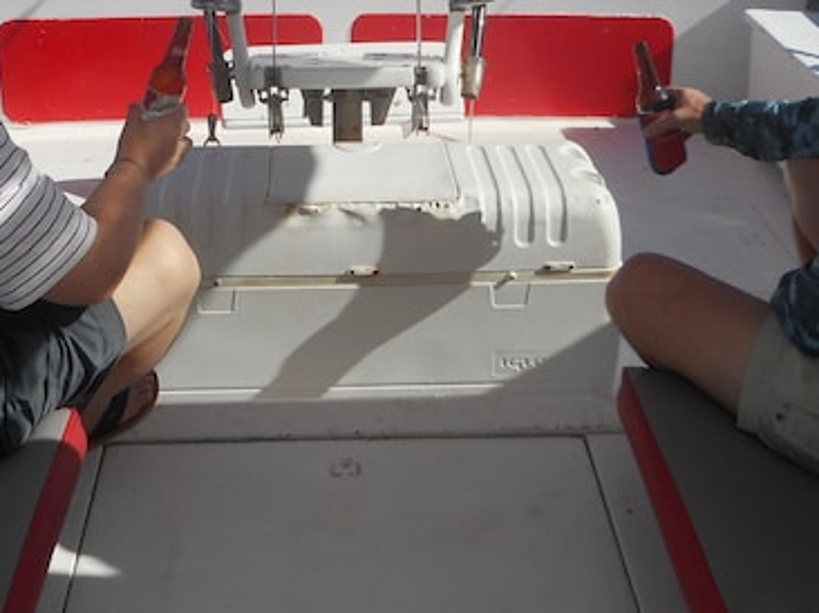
[request] how wide the bottle in hand at <652, 108> is? Answer in a sentence.
[reply] The span of the bottle in hand at <652, 108> from edge to edge is 0.06 m.
[request] Which is further into the scene, the bottle in hand at <652, 108> or the red seat cushion at <547, 59>? Answer in a sentence.
[reply] Between the bottle in hand at <652, 108> and the red seat cushion at <547, 59>, the more distant from the lens is the red seat cushion.
[request] How long do you think the red seat cushion at <547, 59> is? Answer in a sentence.
[reply] The length of the red seat cushion at <547, 59> is about 0.76 m.
